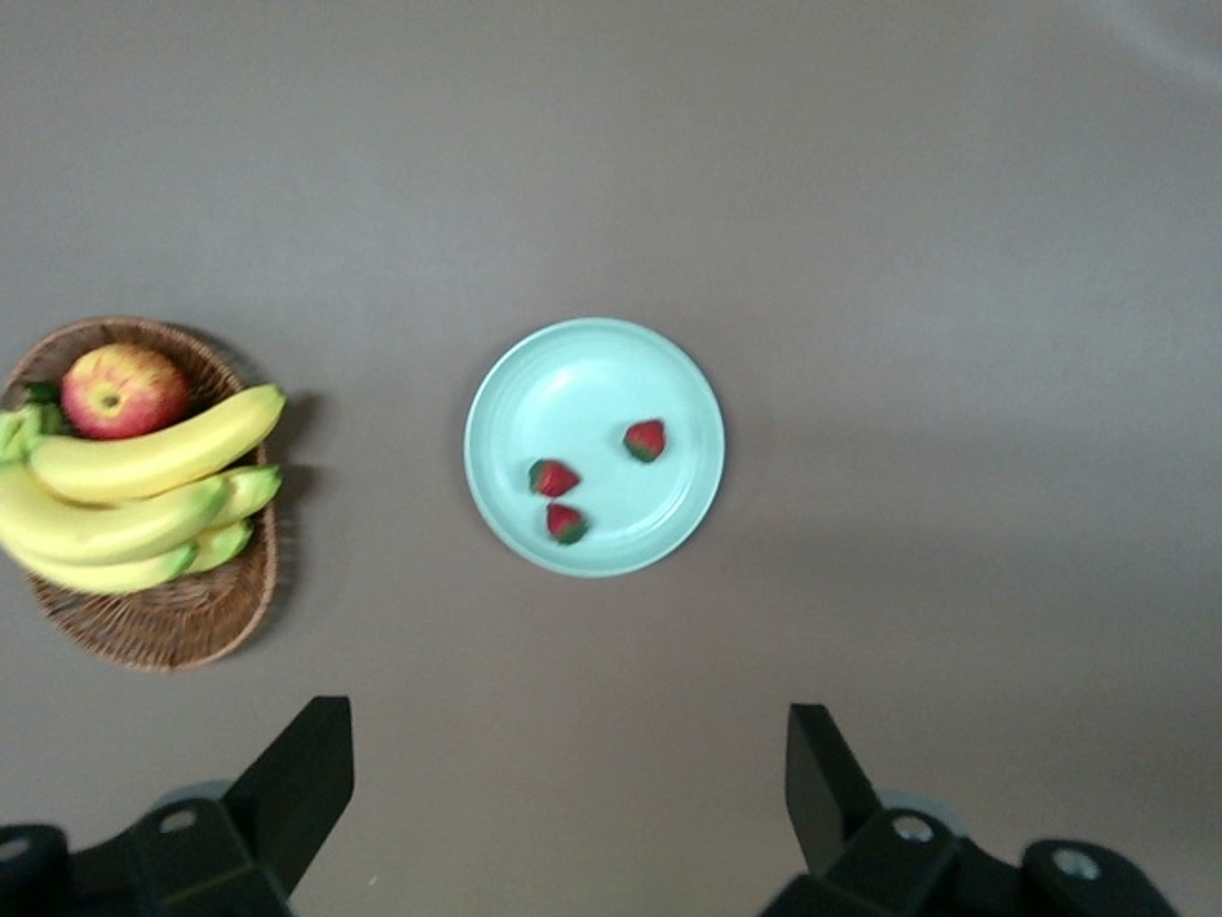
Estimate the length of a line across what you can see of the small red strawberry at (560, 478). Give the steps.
True span ≈ 3.9 cm
Edge pixels: (529, 478), (579, 478)
Span in the image = 579 - 529 = 50 px
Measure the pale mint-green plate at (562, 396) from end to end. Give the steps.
True span ≈ 20.1 cm
Edge pixels: (464, 447), (724, 447)
Span in the image = 724 - 464 = 260 px
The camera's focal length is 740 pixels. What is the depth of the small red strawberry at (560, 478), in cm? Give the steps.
Depth = focal length * true span / span in the image = 740 * 3.9 / 50 = 57.7 cm
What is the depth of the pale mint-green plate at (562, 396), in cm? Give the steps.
Depth = focal length * true span / span in the image = 740 * 20.1 / 260 = 57.2 cm
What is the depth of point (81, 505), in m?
0.516
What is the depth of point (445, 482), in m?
0.600
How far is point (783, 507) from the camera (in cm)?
60.3
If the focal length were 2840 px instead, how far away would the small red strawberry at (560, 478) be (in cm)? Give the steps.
Depth = focal length * true span / span in the image = 2840 * 3.9 / 50 = 221.5 cm
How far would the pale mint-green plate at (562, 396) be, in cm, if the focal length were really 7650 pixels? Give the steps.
Depth = focal length * true span / span in the image = 7650 * 20.1 / 260 = 591.4 cm
